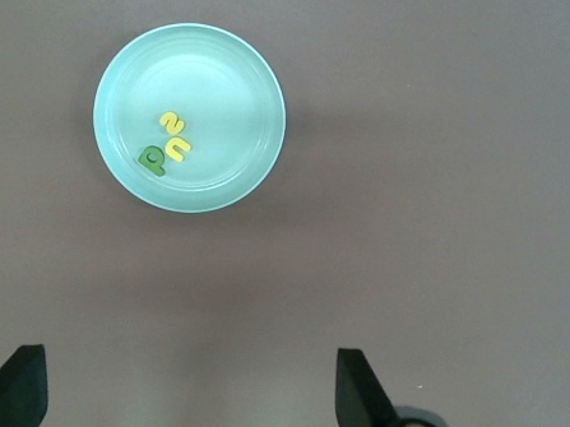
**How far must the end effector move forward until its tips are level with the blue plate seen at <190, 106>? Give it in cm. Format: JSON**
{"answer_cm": 37.8}

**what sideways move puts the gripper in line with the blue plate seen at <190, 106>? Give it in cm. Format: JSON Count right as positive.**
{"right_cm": -2.7}

